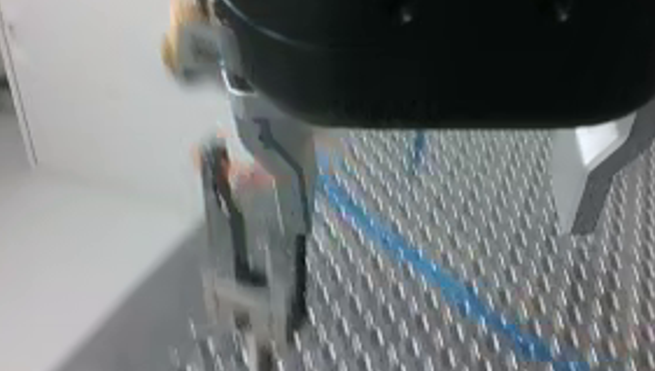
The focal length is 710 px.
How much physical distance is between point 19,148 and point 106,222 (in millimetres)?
427

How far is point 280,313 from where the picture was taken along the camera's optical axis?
22.5cm

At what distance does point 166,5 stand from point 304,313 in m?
1.26

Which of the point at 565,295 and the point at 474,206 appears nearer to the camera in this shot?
the point at 565,295

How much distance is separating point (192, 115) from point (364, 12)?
57.64 inches

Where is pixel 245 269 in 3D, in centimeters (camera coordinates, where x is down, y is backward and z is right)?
(2.7, -23.1, -2.6)

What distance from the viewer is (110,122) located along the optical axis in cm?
161.1

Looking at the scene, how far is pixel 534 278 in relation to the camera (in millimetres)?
426

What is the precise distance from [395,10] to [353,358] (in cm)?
31.4

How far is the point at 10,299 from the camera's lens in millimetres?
1427

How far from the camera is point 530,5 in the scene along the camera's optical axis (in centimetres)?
7.8

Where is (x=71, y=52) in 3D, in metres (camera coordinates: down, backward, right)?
(-0.281, -1.545, -0.539)

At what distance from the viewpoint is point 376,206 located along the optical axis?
491 millimetres

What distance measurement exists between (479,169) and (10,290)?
46.89 inches

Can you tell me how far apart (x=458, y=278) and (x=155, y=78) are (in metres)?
1.19

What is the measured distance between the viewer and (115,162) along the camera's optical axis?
1.67 metres

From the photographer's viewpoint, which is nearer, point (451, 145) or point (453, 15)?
point (453, 15)

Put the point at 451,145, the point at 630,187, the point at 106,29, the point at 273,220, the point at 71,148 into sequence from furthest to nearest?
the point at 71,148, the point at 106,29, the point at 451,145, the point at 630,187, the point at 273,220

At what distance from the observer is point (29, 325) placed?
4.505ft

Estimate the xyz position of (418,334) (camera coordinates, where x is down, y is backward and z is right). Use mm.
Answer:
(82, -387, 50)

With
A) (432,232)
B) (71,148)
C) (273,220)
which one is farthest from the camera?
(71,148)

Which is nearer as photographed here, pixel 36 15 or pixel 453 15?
pixel 453 15

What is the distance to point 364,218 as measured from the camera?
47.8 cm
